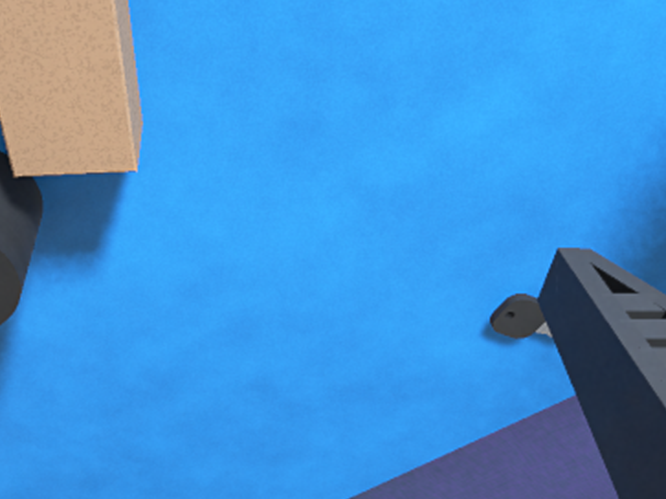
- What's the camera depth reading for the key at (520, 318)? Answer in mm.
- roughly 306 mm
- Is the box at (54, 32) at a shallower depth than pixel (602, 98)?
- yes
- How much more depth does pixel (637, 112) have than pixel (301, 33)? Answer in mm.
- roughly 36 mm
